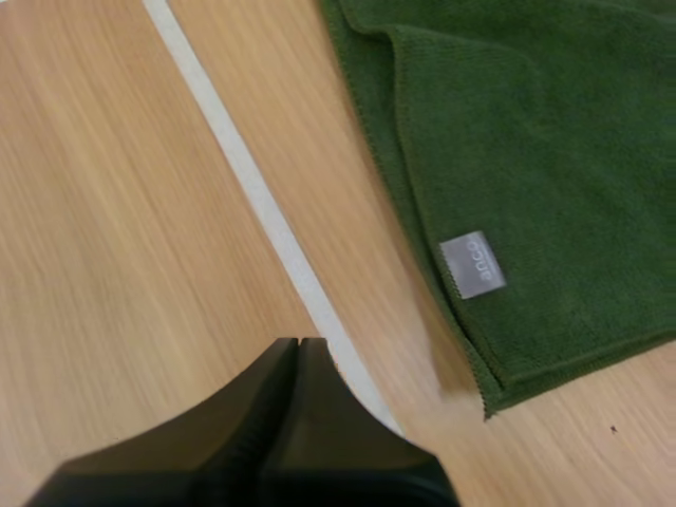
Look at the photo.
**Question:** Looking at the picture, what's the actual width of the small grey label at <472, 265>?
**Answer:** 26 millimetres.

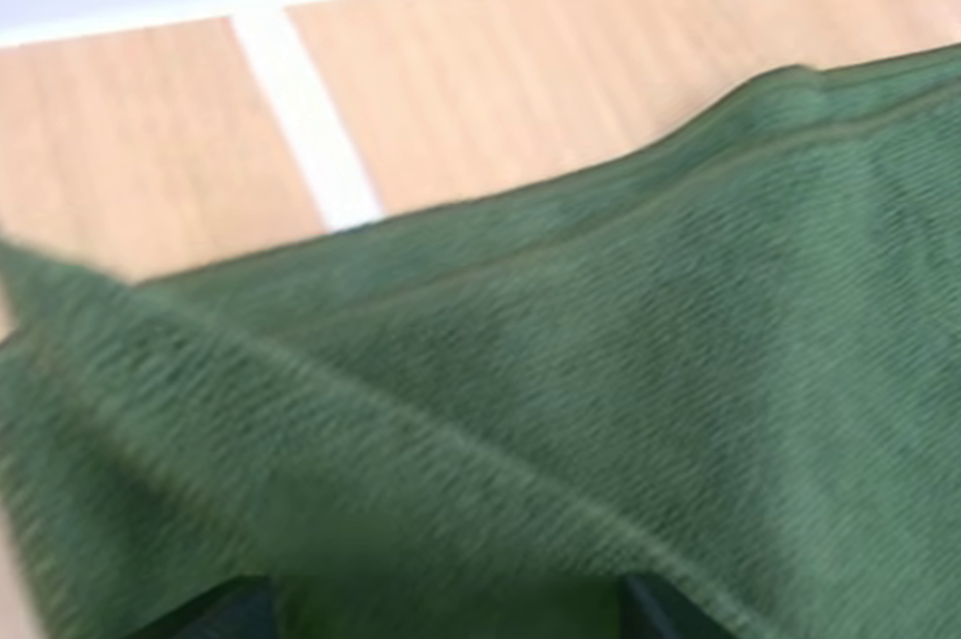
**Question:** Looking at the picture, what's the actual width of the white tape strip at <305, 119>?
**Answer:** 14 millimetres.

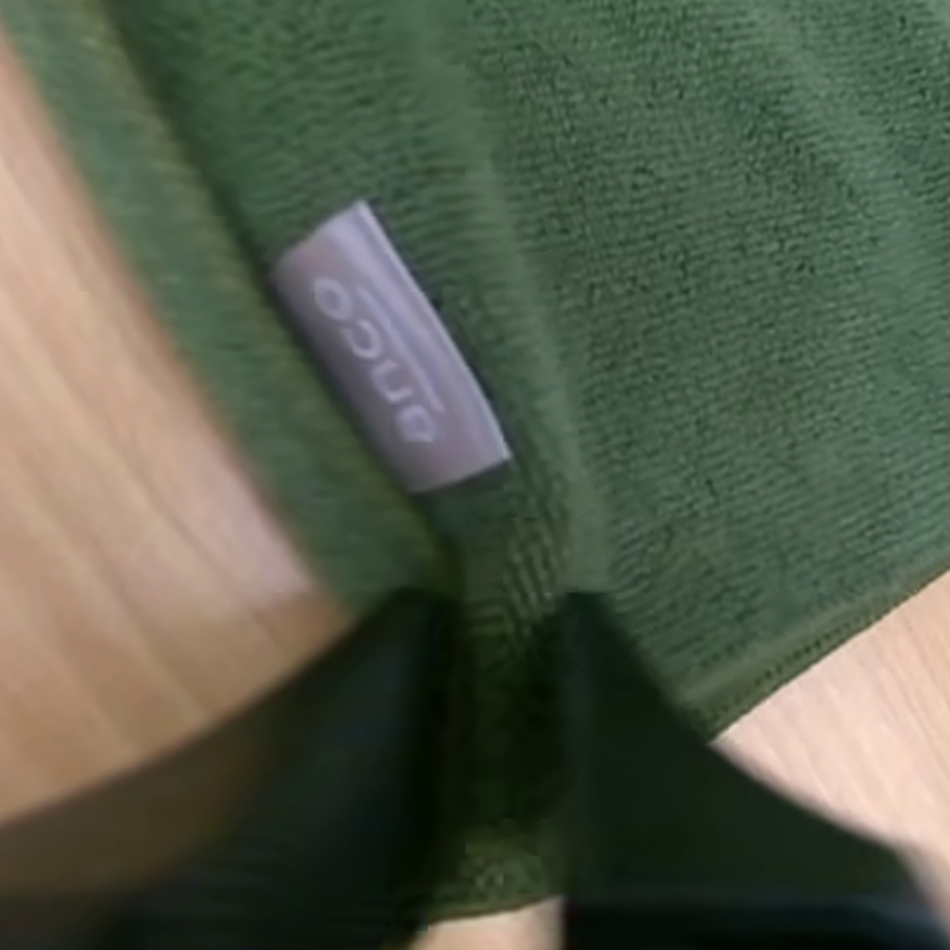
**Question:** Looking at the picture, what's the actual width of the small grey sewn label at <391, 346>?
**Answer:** 15 millimetres.

